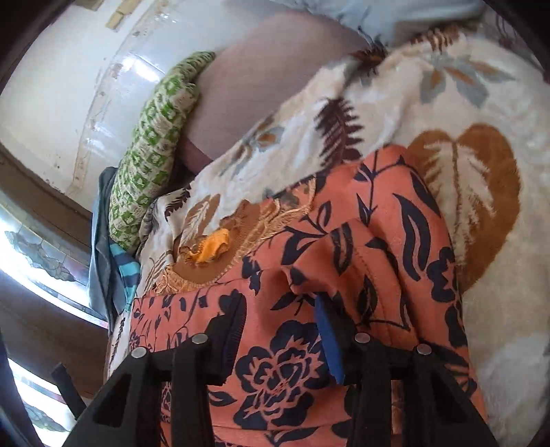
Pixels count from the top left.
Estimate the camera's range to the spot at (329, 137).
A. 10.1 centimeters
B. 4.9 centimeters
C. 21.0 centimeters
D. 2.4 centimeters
C
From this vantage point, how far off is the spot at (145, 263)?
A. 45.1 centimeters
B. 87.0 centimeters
A
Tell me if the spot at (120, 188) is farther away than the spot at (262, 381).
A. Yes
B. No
A
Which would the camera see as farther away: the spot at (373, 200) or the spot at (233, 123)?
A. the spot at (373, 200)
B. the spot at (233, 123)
B
